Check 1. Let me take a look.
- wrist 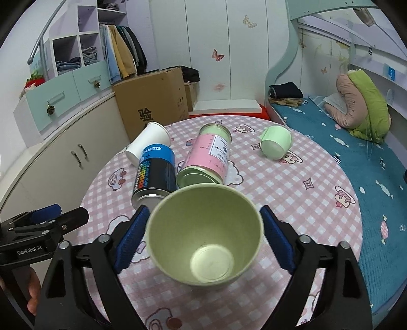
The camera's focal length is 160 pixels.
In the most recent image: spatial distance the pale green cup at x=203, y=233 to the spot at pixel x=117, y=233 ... 9.9 centimetres
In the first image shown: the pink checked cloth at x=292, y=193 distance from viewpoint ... 22.8 centimetres
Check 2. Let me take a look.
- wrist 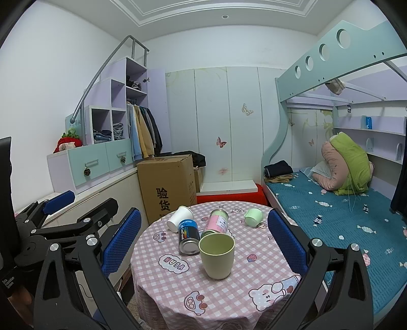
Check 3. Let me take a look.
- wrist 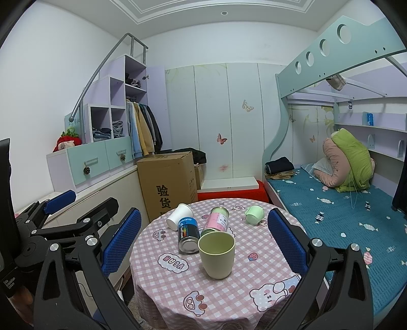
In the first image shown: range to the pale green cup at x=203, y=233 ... 15.3 centimetres
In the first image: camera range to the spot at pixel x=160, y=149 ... 25.5 centimetres
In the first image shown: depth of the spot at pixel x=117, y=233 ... 7.4 centimetres
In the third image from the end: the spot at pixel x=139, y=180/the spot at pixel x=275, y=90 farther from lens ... The spot at pixel x=275, y=90
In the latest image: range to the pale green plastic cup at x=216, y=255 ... 26.8 centimetres
